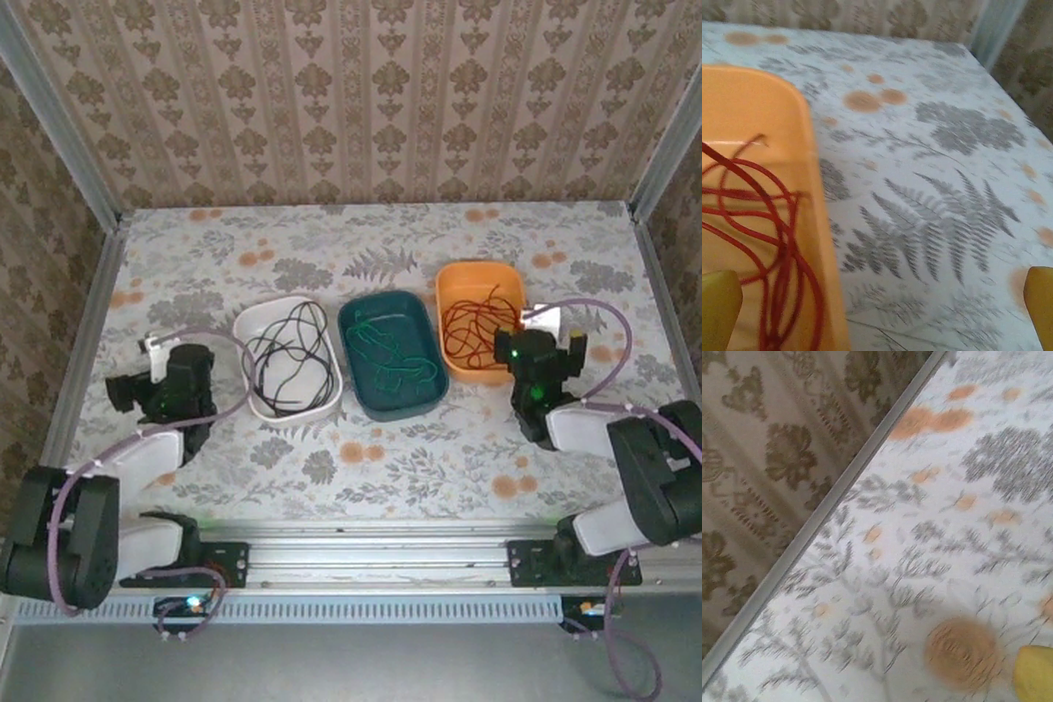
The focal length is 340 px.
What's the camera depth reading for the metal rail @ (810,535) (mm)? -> 298 mm
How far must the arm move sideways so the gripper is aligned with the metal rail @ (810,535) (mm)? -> 28 mm left
